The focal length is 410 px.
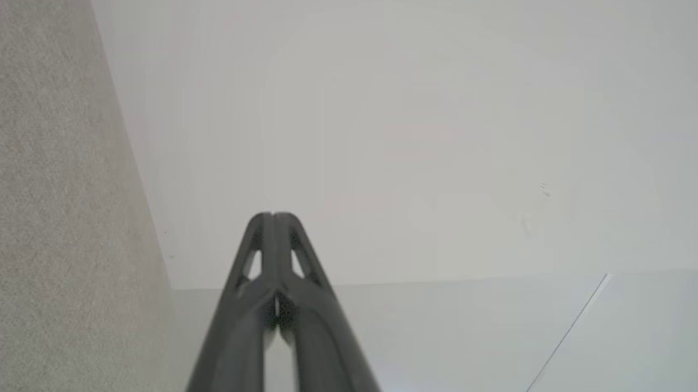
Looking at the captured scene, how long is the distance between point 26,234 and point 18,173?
1.42 inches

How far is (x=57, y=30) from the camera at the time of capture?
24.5cm

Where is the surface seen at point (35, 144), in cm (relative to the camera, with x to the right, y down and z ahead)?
(-18.9, -3.0, 21.8)

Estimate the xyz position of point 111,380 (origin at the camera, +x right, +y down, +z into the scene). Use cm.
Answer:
(-20.2, 16.0, 33.4)

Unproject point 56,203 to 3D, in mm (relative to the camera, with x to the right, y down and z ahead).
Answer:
(-190, 6, 241)

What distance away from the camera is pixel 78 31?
0.281 metres

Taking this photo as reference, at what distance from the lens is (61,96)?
25.0 cm

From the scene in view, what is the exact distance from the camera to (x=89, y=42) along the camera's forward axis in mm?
304

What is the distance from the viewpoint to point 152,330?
46.0cm

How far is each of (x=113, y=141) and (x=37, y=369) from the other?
203 millimetres

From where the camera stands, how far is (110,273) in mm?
332

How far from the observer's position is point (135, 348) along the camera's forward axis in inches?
15.63

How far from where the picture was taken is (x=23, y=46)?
207 millimetres

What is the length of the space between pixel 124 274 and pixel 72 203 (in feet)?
0.429

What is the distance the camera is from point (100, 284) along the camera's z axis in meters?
0.310
